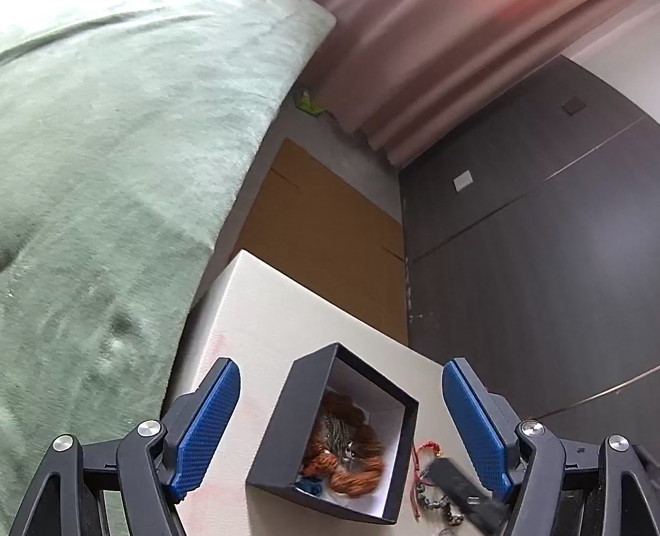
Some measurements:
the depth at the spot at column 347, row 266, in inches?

I'd estimate 43.1 inches.

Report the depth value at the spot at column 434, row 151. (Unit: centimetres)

157.5 centimetres, roughly.

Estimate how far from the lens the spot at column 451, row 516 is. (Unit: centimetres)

The depth is 28.0 centimetres.

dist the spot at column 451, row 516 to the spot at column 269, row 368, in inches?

11.0 inches or so.

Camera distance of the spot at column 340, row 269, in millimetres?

Maybe 1064 millimetres.

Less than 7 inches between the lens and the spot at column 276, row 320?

no

